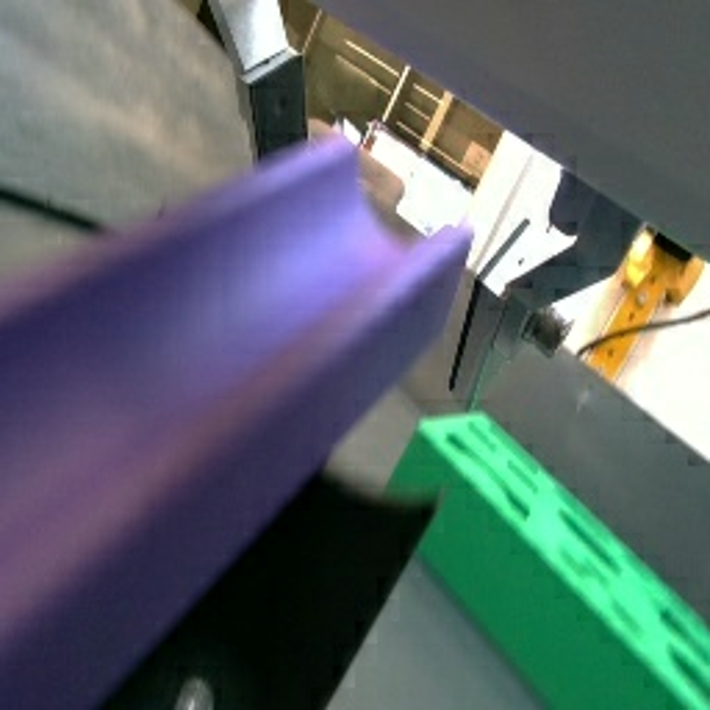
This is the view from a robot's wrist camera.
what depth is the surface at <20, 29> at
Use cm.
28.3cm
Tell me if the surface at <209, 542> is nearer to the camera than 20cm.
yes
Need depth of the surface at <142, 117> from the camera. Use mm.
365mm
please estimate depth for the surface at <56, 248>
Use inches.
10.3in
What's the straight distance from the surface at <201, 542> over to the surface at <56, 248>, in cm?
23.5cm
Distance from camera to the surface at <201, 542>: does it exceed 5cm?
yes
